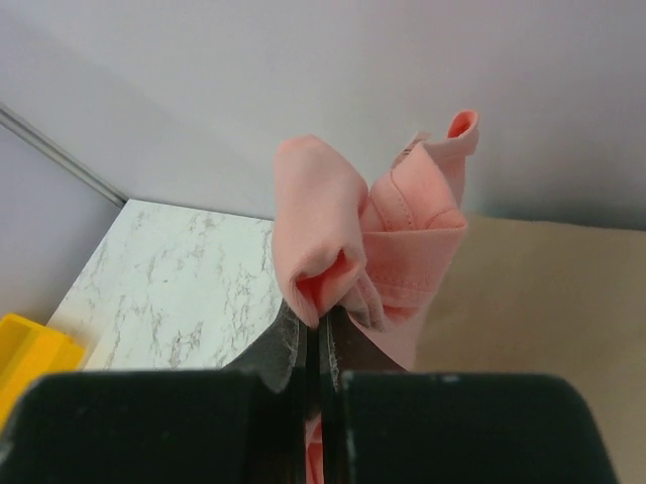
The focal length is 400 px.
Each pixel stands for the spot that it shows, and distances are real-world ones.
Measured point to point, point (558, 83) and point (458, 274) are 18 cm apart.
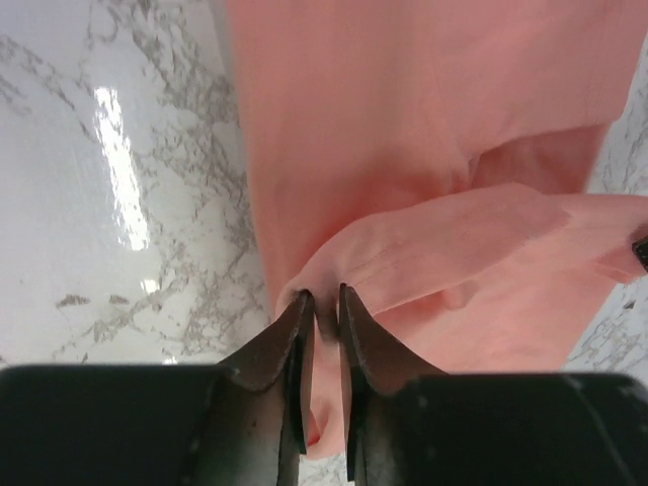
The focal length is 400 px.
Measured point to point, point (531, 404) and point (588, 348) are 39 cm apart.
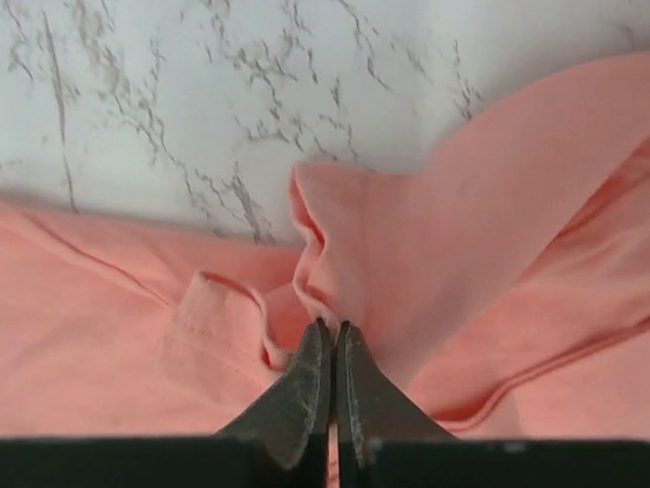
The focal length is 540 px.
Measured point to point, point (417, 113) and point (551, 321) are 9 cm apart.
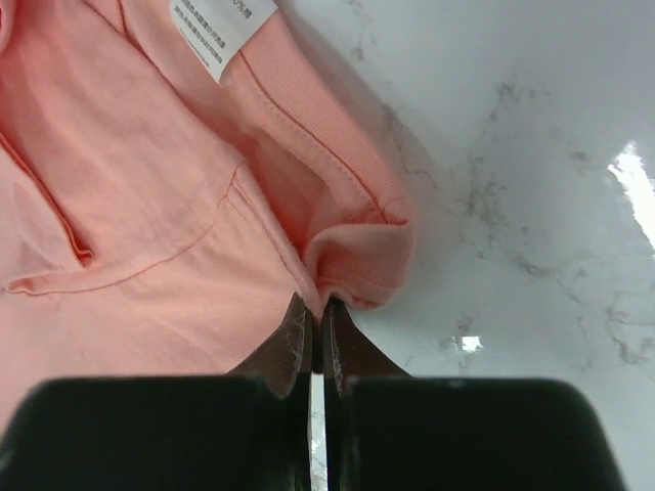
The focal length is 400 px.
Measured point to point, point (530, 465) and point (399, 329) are 12 cm apart.
